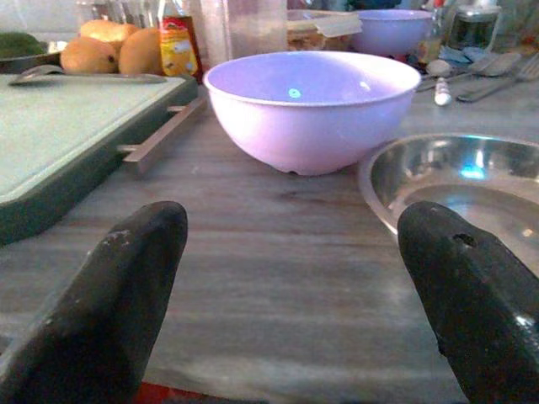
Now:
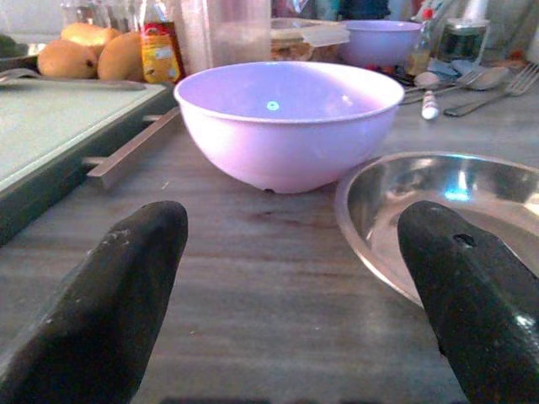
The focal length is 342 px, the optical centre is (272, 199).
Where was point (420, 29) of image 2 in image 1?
[432, 17]
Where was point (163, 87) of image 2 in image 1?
[183, 80]
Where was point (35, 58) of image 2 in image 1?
[58, 55]
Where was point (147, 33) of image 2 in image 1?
[166, 27]
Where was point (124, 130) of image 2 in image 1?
[150, 121]
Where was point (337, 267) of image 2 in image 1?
[361, 238]
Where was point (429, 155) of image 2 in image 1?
[446, 136]
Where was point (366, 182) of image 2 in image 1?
[387, 161]
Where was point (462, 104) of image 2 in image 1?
[475, 90]
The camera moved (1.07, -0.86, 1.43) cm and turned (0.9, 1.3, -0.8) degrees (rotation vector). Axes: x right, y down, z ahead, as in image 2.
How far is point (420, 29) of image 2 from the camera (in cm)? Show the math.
In image 1: (432, 17)
Lens distortion: small
Without the rotation = (432, 17) rotated by (-0.9, -1.3, 0.8) degrees = (424, 28)
Parallax in x = 424 - 420 = 4 px, too small to triangulate
Estimated depth ≈ 44.5 cm
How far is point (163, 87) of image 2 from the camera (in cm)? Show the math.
In image 1: (183, 80)
Lens distortion: small
Without the rotation = (183, 80) rotated by (-0.9, -1.3, 0.8) degrees = (177, 84)
Parallax in x = 177 - 163 = 14 px
Pixels from centre = 177 - 272 = -95 px
Depth = (focal length × move right - pixels from centre × move ahead) / parallax = (342 × 1.07 - (-95) × 1.43) / 14 = (365.94 - (-135.85)) / 14 = 501.79 / 14 = 35.8 cm
